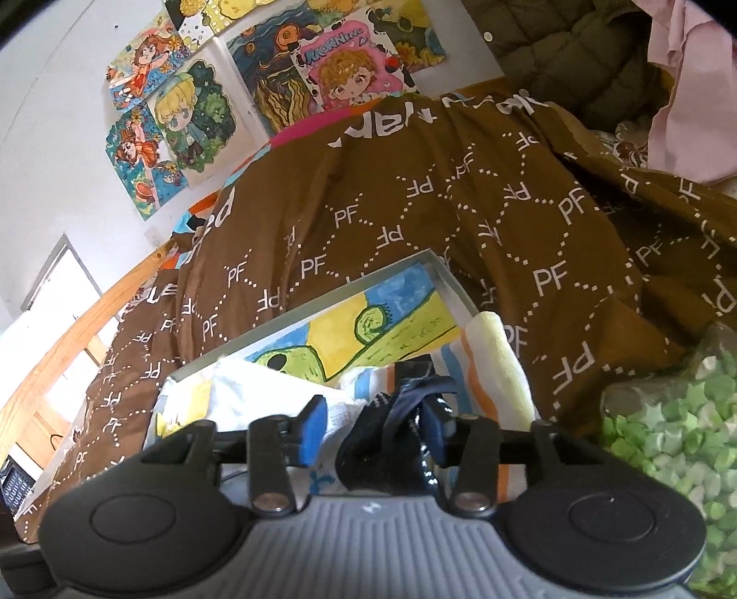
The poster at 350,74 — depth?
Estimated at 70.6 cm.

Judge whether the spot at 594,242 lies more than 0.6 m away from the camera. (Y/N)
N

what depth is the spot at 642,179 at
About 21.7 cm.

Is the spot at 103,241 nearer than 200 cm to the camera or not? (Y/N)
Y

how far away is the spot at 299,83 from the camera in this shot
Depth: 72.8 cm.

